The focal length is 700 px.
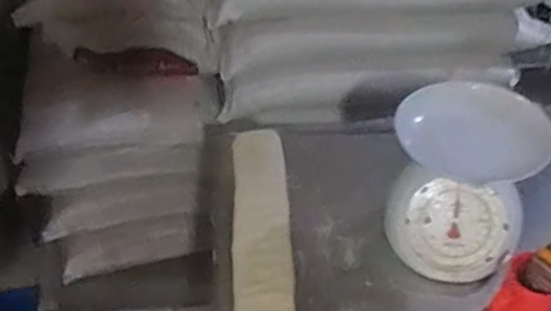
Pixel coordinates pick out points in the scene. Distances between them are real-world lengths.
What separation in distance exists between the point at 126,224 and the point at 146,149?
0.842ft

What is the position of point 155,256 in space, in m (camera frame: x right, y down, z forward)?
(-0.336, 0.281, 1.939)

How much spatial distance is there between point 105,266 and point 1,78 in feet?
1.877

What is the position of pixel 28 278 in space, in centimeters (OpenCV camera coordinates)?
(-70.7, 35.1, 195.8)

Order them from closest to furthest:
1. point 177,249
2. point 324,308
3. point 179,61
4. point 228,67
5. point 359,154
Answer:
point 324,308
point 359,154
point 228,67
point 179,61
point 177,249

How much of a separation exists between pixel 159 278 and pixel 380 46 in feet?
2.859

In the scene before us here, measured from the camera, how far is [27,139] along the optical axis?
65.45 inches

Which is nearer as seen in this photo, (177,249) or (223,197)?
(223,197)

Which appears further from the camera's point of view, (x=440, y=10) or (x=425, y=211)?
(x=440, y=10)

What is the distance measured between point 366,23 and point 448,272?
77.2 cm

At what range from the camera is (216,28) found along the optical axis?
4.971ft

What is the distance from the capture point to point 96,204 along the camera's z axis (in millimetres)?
1861

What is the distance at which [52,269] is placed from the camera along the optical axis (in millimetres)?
1929

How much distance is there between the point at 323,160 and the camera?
3.682ft

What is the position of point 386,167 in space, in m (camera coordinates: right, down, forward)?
(0.169, 0.019, 1.098)

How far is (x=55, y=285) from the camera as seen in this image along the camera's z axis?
1.931m

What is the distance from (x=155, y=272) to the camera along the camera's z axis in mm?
1940

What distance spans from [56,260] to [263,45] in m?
0.864

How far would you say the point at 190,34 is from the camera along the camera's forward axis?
5.583 feet

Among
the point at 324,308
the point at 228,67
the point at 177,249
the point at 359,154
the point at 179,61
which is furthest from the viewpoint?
the point at 177,249

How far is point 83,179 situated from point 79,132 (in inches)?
5.92

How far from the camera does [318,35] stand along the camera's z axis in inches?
62.08
